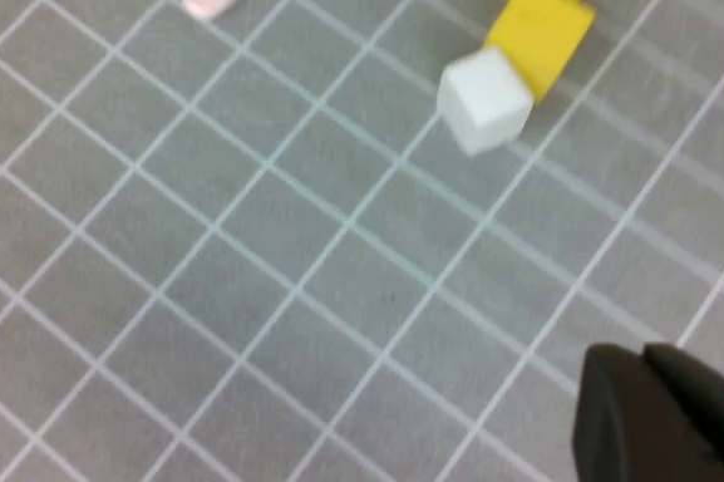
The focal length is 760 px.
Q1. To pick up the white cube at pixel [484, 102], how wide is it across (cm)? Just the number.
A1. 4.1

